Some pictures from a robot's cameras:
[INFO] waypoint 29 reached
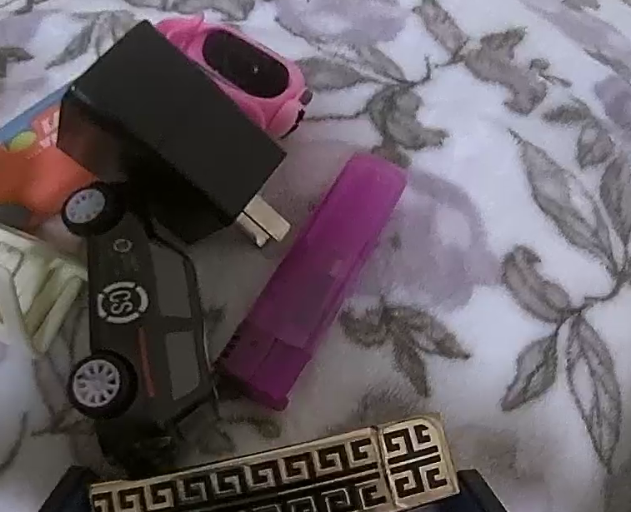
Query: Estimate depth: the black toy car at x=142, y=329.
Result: 9.7 cm
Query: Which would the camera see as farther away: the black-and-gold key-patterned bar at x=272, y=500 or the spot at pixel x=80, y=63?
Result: the spot at pixel x=80, y=63
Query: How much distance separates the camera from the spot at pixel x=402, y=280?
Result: 14.2 cm
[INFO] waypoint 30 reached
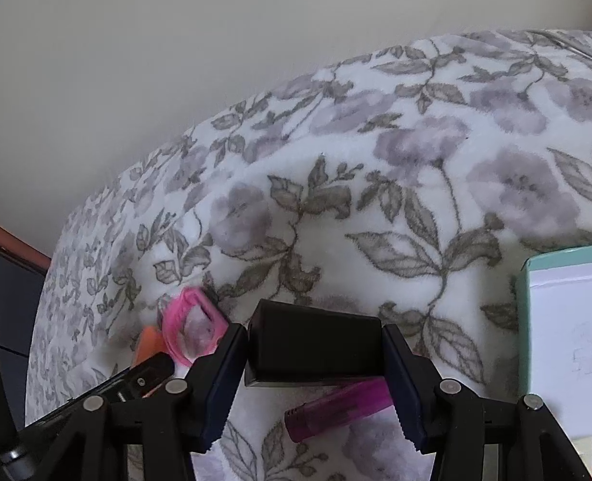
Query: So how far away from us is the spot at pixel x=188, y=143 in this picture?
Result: 36.8 cm
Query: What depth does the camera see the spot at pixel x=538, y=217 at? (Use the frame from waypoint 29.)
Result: 15.8 cm
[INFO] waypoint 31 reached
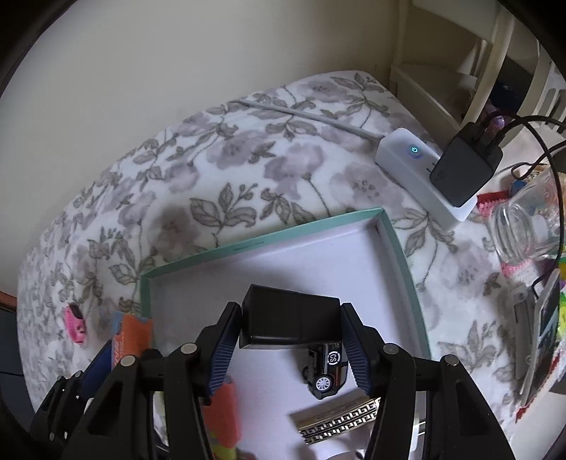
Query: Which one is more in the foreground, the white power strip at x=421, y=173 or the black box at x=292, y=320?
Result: the black box
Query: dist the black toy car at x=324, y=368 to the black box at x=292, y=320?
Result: 5.4 cm
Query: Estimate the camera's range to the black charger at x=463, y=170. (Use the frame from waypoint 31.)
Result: 11.7 cm
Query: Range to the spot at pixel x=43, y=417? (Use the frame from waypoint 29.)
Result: 11.5 cm
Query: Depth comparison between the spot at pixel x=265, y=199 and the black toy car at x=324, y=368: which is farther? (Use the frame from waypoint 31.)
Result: the spot at pixel x=265, y=199
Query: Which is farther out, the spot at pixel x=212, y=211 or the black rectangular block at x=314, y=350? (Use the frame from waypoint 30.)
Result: the spot at pixel x=212, y=211
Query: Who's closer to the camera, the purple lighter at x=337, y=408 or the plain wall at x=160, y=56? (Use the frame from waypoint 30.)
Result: the purple lighter
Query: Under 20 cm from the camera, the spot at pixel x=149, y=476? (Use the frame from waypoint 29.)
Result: yes
